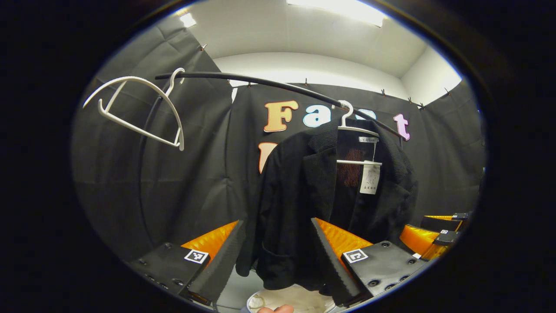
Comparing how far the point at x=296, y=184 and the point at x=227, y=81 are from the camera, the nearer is the point at x=296, y=184.
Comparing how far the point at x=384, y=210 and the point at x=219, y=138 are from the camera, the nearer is the point at x=384, y=210.
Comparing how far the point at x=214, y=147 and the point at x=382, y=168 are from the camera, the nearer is the point at x=382, y=168.
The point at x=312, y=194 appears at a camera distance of 12.0 in.
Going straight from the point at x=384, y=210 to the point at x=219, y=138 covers 44.9 in.
